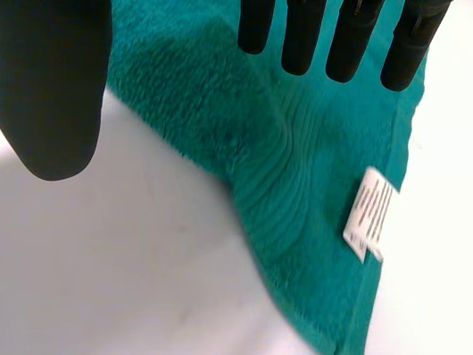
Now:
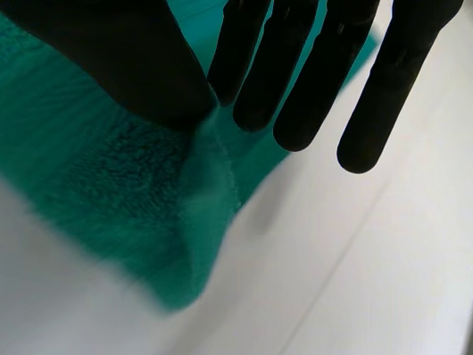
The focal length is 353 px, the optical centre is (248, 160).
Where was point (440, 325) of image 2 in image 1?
out of view
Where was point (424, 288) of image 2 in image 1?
out of view
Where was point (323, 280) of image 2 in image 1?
out of view
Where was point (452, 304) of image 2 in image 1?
out of view
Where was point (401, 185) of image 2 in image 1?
out of view
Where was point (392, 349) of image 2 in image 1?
out of view
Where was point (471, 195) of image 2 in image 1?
out of view
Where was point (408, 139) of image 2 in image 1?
out of view
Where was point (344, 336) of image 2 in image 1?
out of view
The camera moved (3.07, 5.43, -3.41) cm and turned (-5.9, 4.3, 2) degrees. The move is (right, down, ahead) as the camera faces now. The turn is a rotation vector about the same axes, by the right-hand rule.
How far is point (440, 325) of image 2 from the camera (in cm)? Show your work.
Same point in image 1: out of view, so can't triangulate
Depth ≈ 26.3 cm
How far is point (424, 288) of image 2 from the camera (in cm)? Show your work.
Same point in image 1: out of view, so can't triangulate
Depth ≈ 26.4 cm
